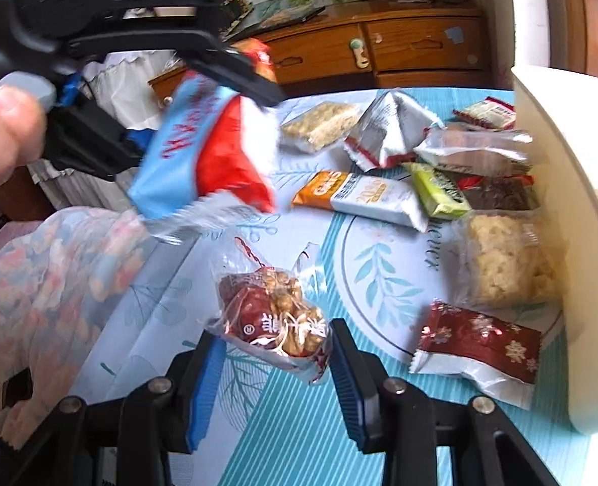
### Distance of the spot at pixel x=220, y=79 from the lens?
12.1 cm

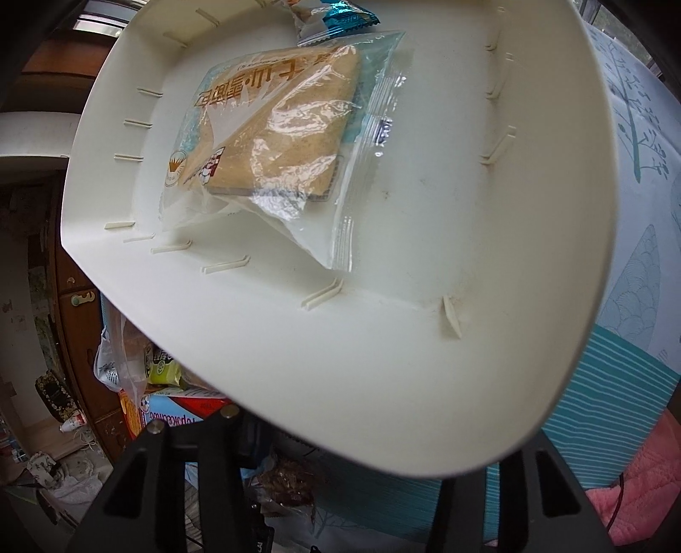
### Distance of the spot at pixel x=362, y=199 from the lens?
11.7 cm

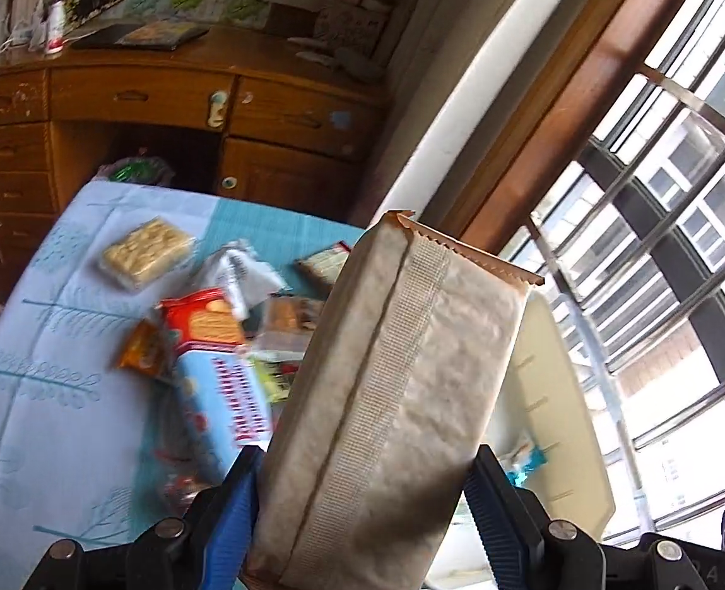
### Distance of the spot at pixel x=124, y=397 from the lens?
28.8 cm

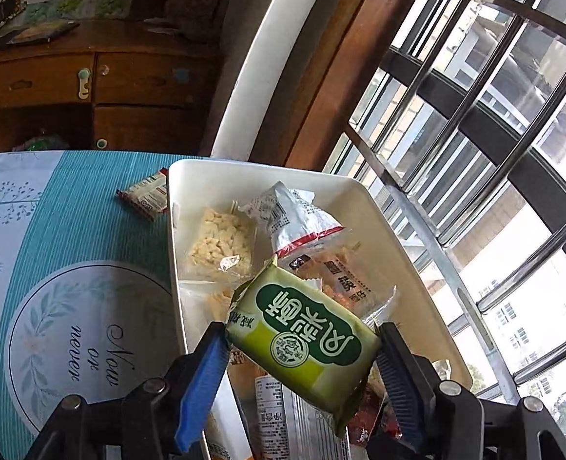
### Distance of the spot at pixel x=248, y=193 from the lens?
35.4 cm

